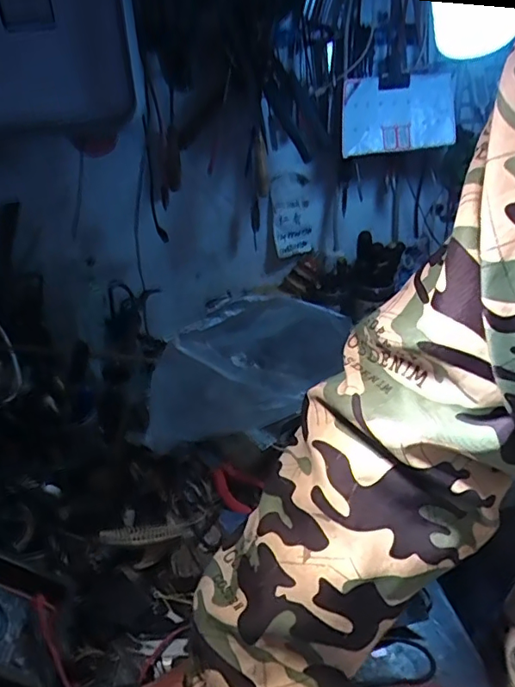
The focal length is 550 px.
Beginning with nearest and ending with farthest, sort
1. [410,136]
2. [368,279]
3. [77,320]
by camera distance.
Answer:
1. [77,320]
2. [410,136]
3. [368,279]

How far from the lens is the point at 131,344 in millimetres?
962

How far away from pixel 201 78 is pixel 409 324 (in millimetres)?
633

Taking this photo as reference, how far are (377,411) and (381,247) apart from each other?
2.337 ft

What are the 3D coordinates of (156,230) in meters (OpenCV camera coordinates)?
(-0.164, -0.184, 0.886)

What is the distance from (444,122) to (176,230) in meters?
0.483

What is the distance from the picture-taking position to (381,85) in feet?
2.911

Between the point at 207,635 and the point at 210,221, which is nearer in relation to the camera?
the point at 207,635

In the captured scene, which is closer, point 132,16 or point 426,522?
point 426,522

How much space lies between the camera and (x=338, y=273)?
1.006 metres

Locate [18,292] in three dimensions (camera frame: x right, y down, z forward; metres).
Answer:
(-0.351, -0.075, 0.800)

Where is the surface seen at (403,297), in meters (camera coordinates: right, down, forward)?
(0.100, -0.032, 0.374)

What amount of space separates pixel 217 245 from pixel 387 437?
0.702 m

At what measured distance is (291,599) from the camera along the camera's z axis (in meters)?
0.351

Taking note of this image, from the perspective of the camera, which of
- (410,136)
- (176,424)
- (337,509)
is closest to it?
(337,509)

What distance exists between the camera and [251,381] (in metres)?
0.543

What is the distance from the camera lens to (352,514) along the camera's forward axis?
351 millimetres

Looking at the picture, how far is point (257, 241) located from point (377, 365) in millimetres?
636

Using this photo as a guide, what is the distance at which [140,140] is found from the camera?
35.61 inches

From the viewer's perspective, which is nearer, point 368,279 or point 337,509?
point 337,509

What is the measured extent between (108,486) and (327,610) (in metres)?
0.408

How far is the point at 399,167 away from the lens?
98.0 centimetres

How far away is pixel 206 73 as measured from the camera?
2.663 ft
